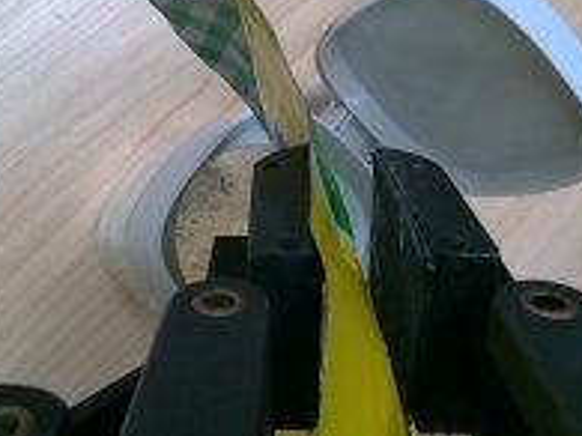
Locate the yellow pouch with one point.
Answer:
(359,431)

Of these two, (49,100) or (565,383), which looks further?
(49,100)

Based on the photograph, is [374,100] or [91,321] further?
[91,321]

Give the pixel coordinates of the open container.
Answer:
[204, 231]

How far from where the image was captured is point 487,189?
202 mm

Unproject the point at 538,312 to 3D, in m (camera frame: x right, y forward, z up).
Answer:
(0.028, 0.075, -0.011)

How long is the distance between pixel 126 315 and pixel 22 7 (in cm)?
13.8

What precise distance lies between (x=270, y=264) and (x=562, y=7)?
1.267 feet

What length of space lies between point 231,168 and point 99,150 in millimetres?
91

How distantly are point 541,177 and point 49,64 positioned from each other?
0.20m

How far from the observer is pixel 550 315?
0.07m

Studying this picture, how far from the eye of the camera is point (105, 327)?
27.9 cm

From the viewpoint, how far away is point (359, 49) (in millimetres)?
189

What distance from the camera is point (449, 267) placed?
3.13 inches

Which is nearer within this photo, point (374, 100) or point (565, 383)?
point (565, 383)

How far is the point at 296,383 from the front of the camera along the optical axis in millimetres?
86

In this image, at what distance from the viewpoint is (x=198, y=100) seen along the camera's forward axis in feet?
0.98

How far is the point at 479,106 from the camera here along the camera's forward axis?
0.588ft

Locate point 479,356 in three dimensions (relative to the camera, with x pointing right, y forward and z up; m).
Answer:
(0.024, 0.084, -0.018)
